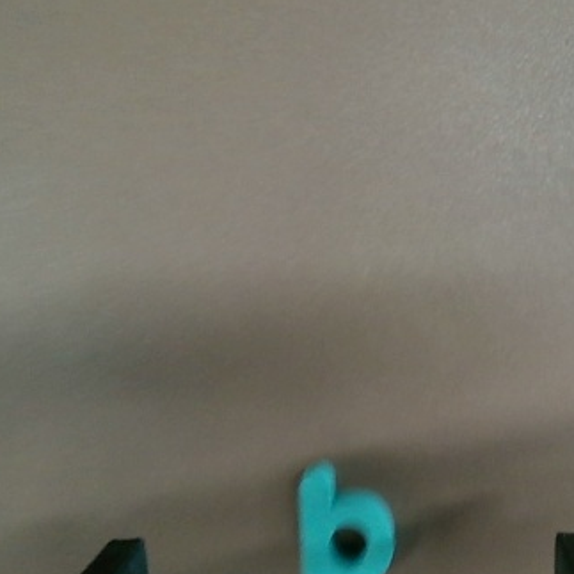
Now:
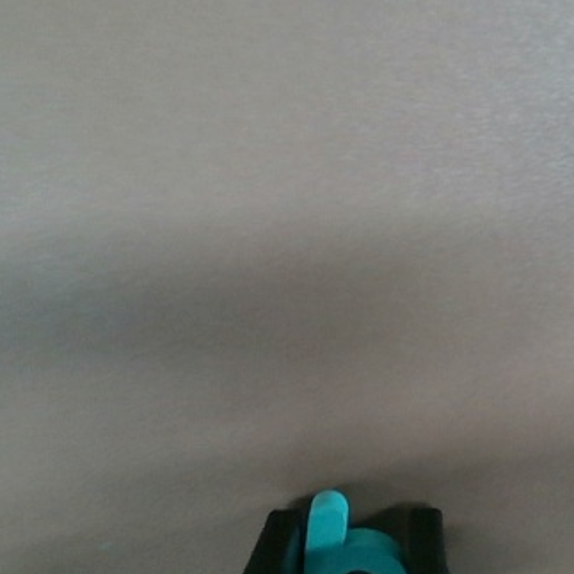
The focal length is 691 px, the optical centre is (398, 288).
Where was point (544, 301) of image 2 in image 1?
[475, 355]
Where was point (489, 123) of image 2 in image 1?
[426, 212]
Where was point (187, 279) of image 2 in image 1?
[181, 340]
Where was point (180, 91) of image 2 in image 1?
[177, 189]
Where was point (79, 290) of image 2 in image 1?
[91, 350]
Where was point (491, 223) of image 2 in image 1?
[429, 292]
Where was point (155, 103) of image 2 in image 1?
[156, 199]
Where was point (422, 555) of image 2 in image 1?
on the gripper
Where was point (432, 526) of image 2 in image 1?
on the gripper
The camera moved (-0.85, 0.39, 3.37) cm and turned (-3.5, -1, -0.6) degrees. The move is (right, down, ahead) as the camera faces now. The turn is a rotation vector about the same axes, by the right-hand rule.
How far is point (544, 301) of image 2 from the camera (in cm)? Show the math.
Match in image 1: (475, 355)
Lens distortion: small
Corrected for the turn = (475, 355) rotated by (3.5, 1, 0.6) degrees = (486, 314)
Parallax in x = 486 - 544 = -58 px
Pixels from centre = 486 - 398 = 88 px
Depth = (focal length * move right - pixels from centre * move ahead) / parallax = (691 * (-0.85) - 88 * 3.37) / (-58) = (-587.35 - 296.56) / (-58) = -883.91 / (-58) = 15.2 cm
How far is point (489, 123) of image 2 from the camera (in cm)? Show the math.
Match in image 1: (426, 212)
Lens distortion: small
Corrected for the turn = (426, 212) rotated by (3.5, 1, 0.6) degrees = (439, 169)
Parallax in x = 439 - 489 = -50 px
Pixels from centre = 439 - 398 = 41 px
Depth = (focal length * move right - pixels from centre * move ahead) / parallax = (691 * (-0.85) - 41 * 3.37) / (-50) = (-587.35 - 138.17) / (-50) = -725.52 / (-50) = 14.5 cm
